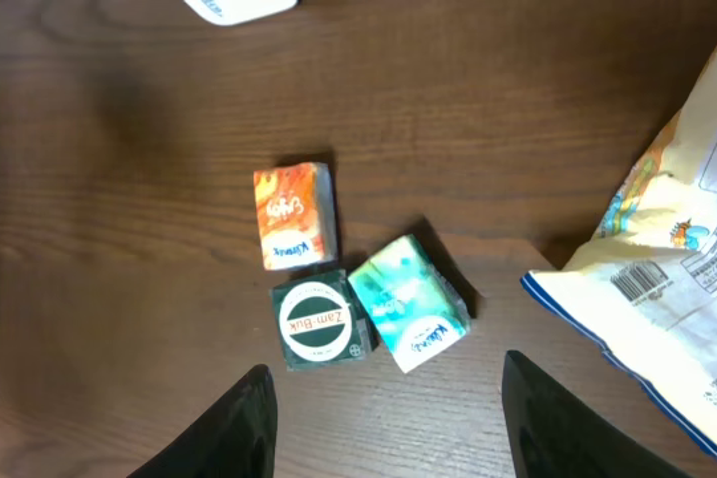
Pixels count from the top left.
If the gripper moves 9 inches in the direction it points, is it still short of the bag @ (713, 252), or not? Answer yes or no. No
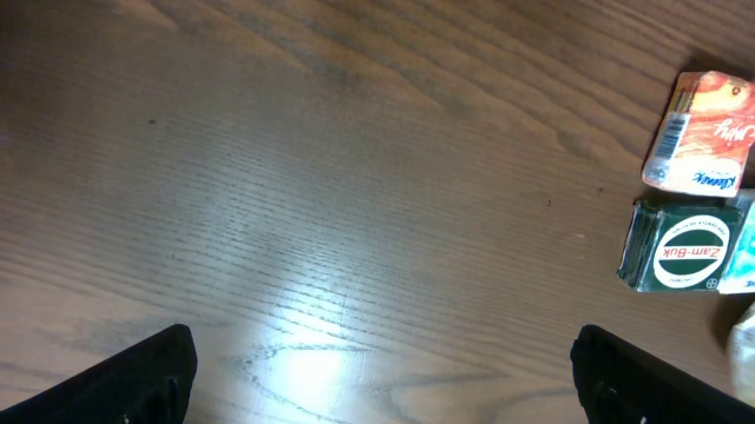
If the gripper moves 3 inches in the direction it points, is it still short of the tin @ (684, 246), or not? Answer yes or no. Yes
